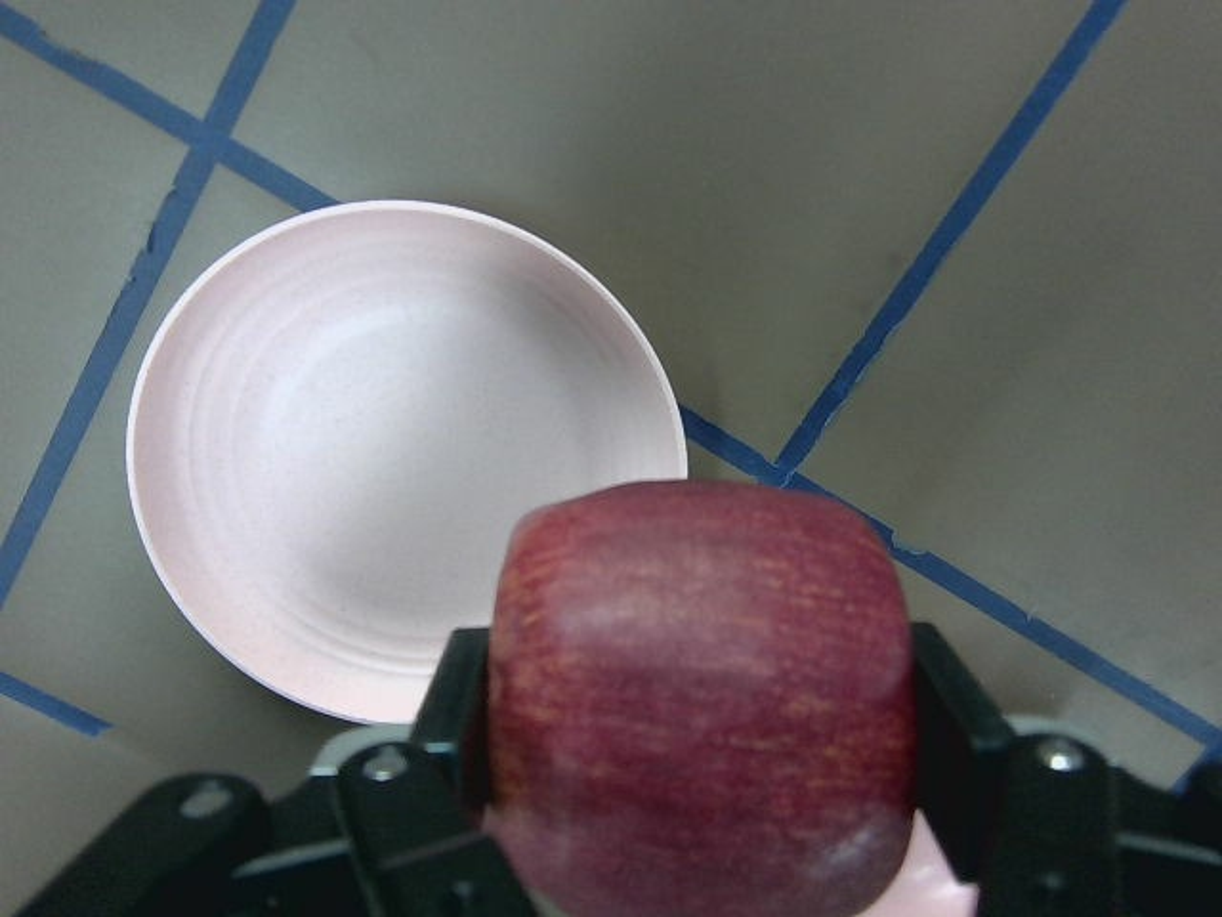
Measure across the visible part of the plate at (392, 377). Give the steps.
Actual size ≈ 19.2 cm
Edge pixels: (180, 608), (571, 260)
Apparent size = sqrt((571 - 180)^2 + (608 - 260)^2) = 523 px
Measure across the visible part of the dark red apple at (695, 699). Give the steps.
Actual size ≈ 6.3 cm
Edge pixels: (489, 699), (911, 699)
Apparent size = 911 - 489 = 422 px
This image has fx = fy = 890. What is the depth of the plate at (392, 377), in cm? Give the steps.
Distance = focal length * actual size / apparent size = 890 * 19.2 / 523 = 32.7 cm
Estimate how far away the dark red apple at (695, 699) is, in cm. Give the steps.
Distance = focal length * actual size / apparent size = 890 * 6.3 / 422 = 13.3 cm
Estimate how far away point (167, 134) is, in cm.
31.0
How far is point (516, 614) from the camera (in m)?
0.137
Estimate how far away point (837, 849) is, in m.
0.125
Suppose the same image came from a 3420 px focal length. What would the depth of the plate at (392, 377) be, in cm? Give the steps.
Distance = focal length * actual size / apparent size = 3420 * 19.2 / 523 = 125.6 cm
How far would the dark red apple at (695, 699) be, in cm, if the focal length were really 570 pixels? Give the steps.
Distance = focal length * actual size / apparent size = 570 * 6.3 / 422 = 8.5 cm
